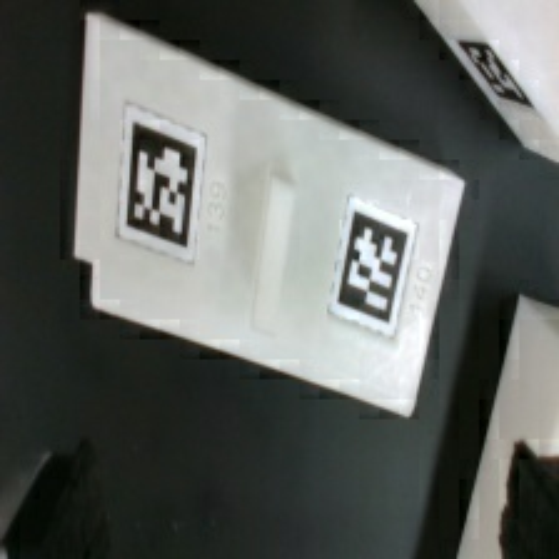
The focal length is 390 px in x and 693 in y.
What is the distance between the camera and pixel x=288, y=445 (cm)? 16.5
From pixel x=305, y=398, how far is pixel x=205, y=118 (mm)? 75
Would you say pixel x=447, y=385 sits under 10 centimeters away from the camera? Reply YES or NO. NO
